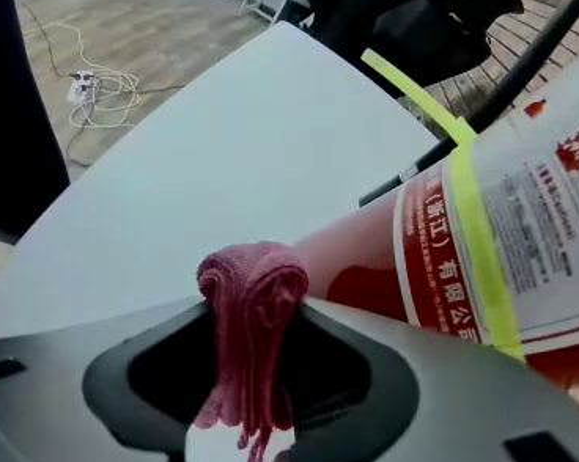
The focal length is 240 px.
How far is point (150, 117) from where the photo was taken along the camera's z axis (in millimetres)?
176

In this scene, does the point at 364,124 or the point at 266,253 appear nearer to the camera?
the point at 266,253

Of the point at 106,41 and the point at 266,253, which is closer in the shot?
the point at 266,253

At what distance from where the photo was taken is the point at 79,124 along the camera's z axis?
735 mm

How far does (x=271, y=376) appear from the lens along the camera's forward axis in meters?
0.101

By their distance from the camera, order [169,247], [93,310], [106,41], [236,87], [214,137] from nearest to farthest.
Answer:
[93,310], [169,247], [214,137], [236,87], [106,41]

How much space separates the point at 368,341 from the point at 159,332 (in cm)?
6.7

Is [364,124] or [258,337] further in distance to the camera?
[364,124]

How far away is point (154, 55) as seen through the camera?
1.031 m

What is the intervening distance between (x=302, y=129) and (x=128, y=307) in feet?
0.832

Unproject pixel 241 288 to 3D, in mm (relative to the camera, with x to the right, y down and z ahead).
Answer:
(-19, 23, 94)

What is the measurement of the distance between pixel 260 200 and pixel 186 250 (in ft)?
0.260

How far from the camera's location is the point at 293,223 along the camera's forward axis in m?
0.222

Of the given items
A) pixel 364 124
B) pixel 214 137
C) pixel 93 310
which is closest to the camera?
pixel 93 310

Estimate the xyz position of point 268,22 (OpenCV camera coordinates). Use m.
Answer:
(-0.142, -1.981, 1.743)

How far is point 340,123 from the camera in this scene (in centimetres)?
31.9

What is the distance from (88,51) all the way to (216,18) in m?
1.133

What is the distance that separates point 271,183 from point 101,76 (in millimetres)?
1347

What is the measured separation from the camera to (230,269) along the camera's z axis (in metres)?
0.099

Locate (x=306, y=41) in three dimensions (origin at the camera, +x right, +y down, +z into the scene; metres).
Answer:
(0.044, -0.363, 0.375)

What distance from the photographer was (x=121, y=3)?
992 mm

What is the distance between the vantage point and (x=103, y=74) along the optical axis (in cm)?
83.8

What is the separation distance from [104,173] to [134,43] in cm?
159.3
